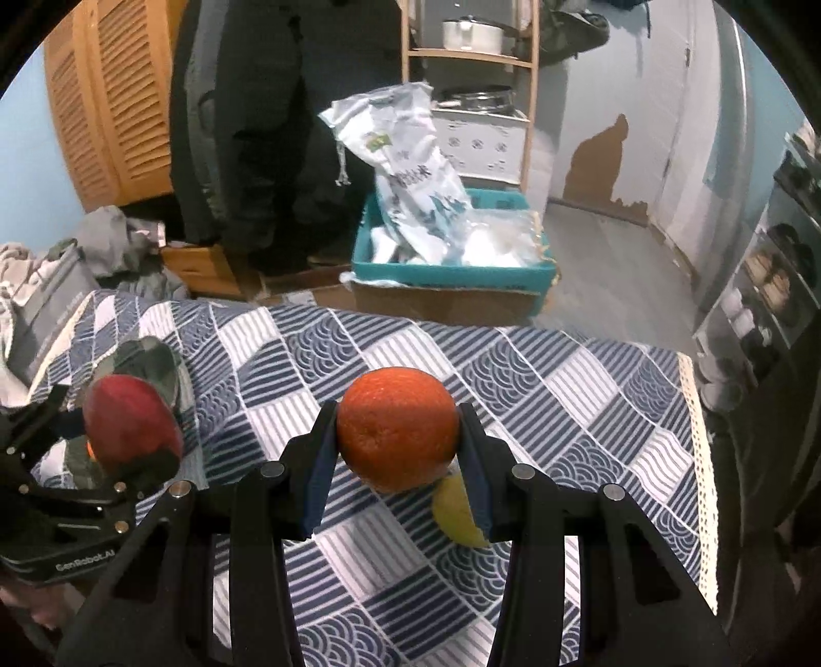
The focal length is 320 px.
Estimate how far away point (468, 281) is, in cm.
51.4
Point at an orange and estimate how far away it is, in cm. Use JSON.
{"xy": [397, 417], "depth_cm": 9.6}
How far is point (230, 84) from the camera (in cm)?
37.7
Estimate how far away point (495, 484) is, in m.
0.072
